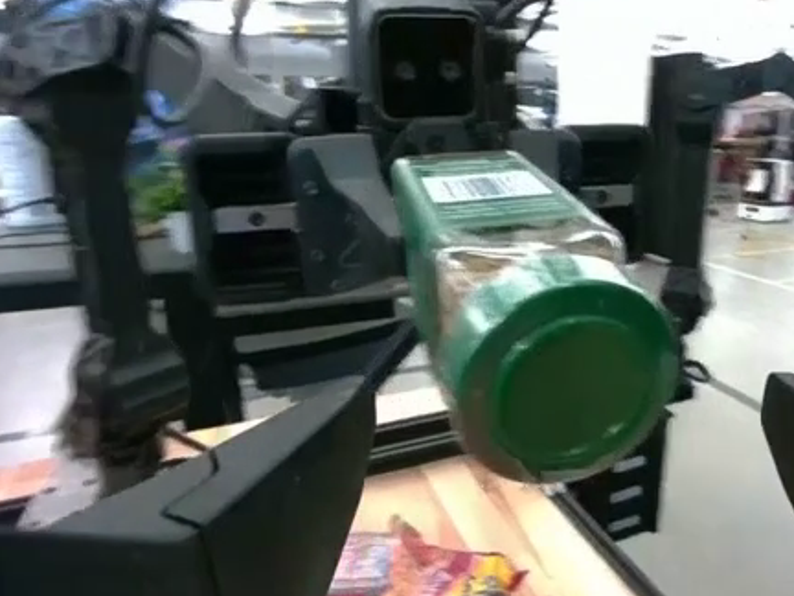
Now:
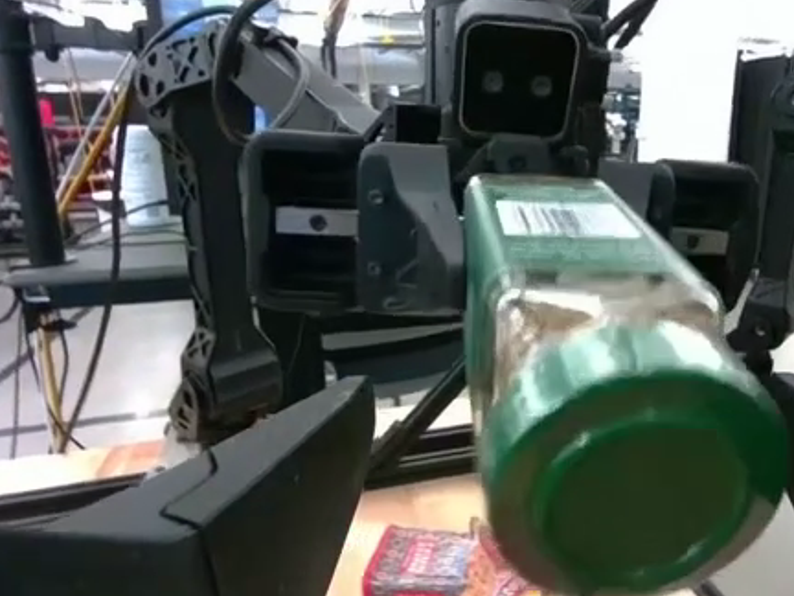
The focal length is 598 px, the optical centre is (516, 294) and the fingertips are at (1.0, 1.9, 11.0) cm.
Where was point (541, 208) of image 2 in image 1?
[462, 180]
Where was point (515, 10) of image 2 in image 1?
[416, 1]
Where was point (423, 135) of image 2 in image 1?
[345, 123]
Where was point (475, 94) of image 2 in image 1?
[390, 83]
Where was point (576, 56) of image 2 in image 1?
[475, 38]
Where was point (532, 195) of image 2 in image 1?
[453, 170]
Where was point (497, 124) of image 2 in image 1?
[414, 109]
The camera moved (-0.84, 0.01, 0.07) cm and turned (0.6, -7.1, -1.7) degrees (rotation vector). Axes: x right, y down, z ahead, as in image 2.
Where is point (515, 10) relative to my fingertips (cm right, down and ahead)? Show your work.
Same point in image 1: (416, 1)
Lens distortion: small, but there's too little parallax to triangulate reliably
Estimated depth ≈ 21.7 cm
Right of the camera = (x − centre x) × depth ÷ focal length = (515 − 516) × 21.7 ÷ 598 = 0.0 cm
Down from the camera = (y − centre y) × depth ÷ focal length = (10 − 294) × 21.7 ÷ 598 = -10.3 cm
Offset = (right, down, depth) − fingertips = (0.0, -10.3, 21.7) − (1.0, 1.9, 11.0) = (-1.0, -12.2, 10.7) cm
Is that point where the fingertips would close? no
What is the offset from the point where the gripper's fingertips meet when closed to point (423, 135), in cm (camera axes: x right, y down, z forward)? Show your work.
Same point in image 1: (345, 123)
Lens distortion: small
Corrected for the turn = (345, 123) rotated by (-0.6, 7.1, 1.7) degrees = (428, 130)
Disparity in x = 428 − 423 = 5 px, too small to triangulate
Estimated depth ≈ 28.7 cm
Right of the camera = (x − centre x) × depth ÷ focal length = (423 − 516) × 28.7 ÷ 598 = -4.5 cm
Down from the camera = (y − centre y) × depth ÷ focal length = (135 − 294) × 28.7 ÷ 598 = -7.6 cm
Offset = (right, down, depth) − fingertips = (-4.5, -7.6, 28.7) − (1.0, 1.9, 11.0) = (-5.5, -9.5, 17.7) cm
Is that point where the fingertips would close? no
